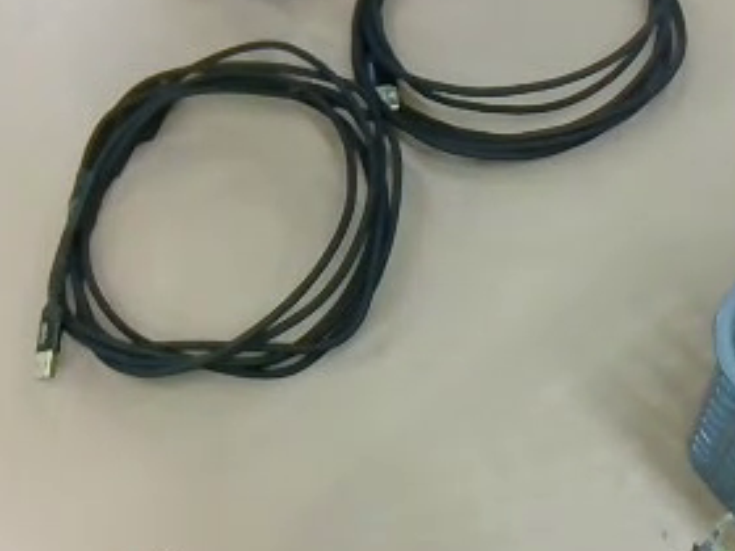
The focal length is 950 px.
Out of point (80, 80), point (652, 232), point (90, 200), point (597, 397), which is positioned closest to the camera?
point (597, 397)

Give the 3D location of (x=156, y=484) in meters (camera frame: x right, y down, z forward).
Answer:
(-0.094, 0.091, 0.404)

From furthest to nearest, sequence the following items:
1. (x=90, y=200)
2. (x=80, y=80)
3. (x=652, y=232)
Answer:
(x=80, y=80) > (x=90, y=200) > (x=652, y=232)

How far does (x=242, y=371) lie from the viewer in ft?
1.342

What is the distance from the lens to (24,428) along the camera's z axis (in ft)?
1.394

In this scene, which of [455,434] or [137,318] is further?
[137,318]

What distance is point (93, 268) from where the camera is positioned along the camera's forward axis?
1.483ft

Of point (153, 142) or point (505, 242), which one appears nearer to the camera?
point (505, 242)

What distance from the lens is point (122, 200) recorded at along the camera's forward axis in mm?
465

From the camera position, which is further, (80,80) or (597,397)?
(80,80)

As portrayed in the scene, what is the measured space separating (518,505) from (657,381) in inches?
3.13

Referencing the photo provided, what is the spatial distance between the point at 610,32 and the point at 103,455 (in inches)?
12.62

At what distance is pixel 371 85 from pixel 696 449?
23.0 centimetres

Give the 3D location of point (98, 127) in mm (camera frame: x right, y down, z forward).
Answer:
(-137, -75, 465)

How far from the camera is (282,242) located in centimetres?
44.2

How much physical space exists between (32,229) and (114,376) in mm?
97

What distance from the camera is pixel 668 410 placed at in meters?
0.383

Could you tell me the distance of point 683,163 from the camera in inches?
16.81

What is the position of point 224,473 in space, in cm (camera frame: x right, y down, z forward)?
(-6.2, 8.5, 40.1)

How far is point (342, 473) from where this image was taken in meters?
0.394

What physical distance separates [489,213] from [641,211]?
7.0 centimetres

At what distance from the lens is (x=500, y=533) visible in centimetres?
37.4

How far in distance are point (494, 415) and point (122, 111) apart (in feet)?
0.783
